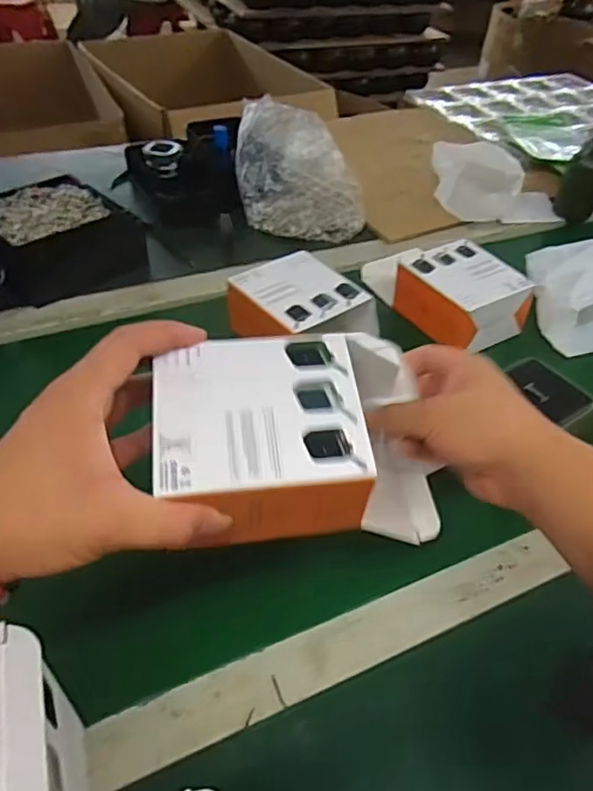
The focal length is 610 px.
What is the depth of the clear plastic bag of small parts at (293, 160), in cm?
80.9
